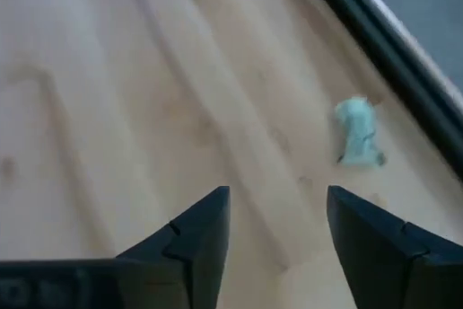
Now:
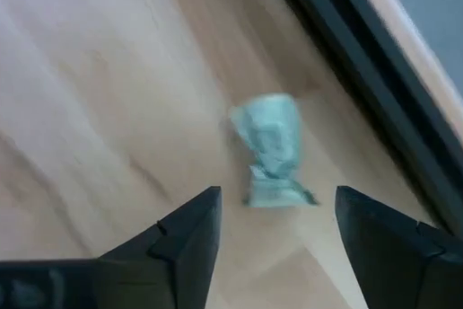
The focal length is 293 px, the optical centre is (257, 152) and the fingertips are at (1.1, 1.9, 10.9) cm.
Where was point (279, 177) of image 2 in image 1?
[363, 142]
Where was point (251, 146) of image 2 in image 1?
[346, 127]
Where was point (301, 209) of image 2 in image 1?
[374, 166]
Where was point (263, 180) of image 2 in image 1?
[354, 144]
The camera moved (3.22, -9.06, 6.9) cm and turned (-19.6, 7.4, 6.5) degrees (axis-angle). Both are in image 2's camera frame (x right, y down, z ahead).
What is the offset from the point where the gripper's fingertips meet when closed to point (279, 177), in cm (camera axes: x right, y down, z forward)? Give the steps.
In image 1: (363, 142)
Lens distortion: small
With the camera's turn undone = (363, 142) rotated by (19.6, -7.4, -6.5) degrees = (321, 28)
Parallax in y = 28 - 177 = -149 px
Pixels from centre = 28 - 152 = -124 px
Depth = (focal length * move down - pixels from centre * move ahead) / parallax = (293 * (-9.06) - (-124) * 6.9) / (-149) = (-2654.58 - (-855.6)) / (-149) = -1798.98 / (-149) = 12.1 cm
Right of the camera = (x - centre x) * depth / focal length = (279 - 257) * 12.1 / 293 = 0.9 cm
Down from the camera = (y - centre y) * depth / focal length = (177 - 152) * 12.1 / 293 = 1.0 cm
Offset = (right, down, depth) - fingertips = (0.9, 1.0, 12.1) - (1.1, 1.9, 10.9) = (-0.2, -0.9, 1.2) cm
Between the fingers? maybe
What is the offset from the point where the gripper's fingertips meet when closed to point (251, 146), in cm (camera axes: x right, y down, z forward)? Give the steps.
In image 1: (346, 127)
Lens distortion: small
With the camera's turn undone = (346, 127) rotated by (19.6, -7.4, -6.5) degrees = (303, 12)
Parallax in y = 12 - 146 = -134 px
Pixels from centre = 12 - 152 = -140 px
Depth = (focal length * move down - pixels from centre * move ahead) / parallax = (293 * (-9.06) - (-140) * 6.9) / (-134) = (-2654.58 - (-966)) / (-134) = -1688.58 / (-134) = 12.6 cm
Right of the camera = (x - centre x) * depth / focal length = (251 - 257) * 12.6 / 293 = -0.3 cm
Down from the camera = (y - centre y) * depth / focal length = (146 - 152) * 12.6 / 293 = -0.3 cm
Offset = (right, down, depth) - fingertips = (-0.3, -0.3, 12.6) - (1.1, 1.9, 10.9) = (-1.4, -2.2, 1.7) cm
Between the fingers? no
